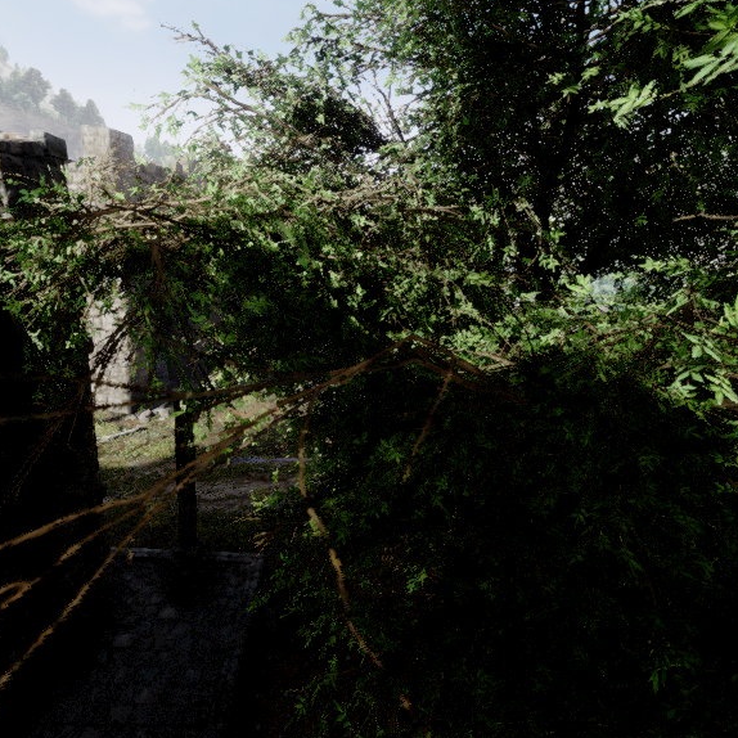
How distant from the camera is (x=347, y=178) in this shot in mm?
5913

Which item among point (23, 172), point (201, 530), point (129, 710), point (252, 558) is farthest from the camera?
point (201, 530)

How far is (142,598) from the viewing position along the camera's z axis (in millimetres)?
9216

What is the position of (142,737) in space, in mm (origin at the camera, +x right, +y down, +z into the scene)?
(-3784, 6144, 6740)

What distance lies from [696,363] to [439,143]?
196 inches

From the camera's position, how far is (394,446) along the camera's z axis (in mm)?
1581

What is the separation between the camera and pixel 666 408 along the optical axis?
5.00ft

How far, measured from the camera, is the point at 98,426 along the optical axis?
17.4 metres

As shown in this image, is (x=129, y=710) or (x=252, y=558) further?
(x=252, y=558)

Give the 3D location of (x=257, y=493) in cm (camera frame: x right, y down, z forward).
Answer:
(-392, 438, 1439)

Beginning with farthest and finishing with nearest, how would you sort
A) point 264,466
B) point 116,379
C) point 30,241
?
point 116,379
point 264,466
point 30,241

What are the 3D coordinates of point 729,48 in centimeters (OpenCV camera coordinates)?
(113, -101, 133)

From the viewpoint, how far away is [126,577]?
9690 millimetres

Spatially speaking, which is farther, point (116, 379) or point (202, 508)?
point (116, 379)

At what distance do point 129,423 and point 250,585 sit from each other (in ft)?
40.5

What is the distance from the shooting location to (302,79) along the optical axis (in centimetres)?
512

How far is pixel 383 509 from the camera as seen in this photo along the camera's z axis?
166cm

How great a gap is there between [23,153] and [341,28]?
14.9ft

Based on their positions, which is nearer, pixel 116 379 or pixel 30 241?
pixel 30 241

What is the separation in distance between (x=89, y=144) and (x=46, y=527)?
69.9 feet

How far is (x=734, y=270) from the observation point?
151cm

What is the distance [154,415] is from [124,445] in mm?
2778

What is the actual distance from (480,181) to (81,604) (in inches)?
389
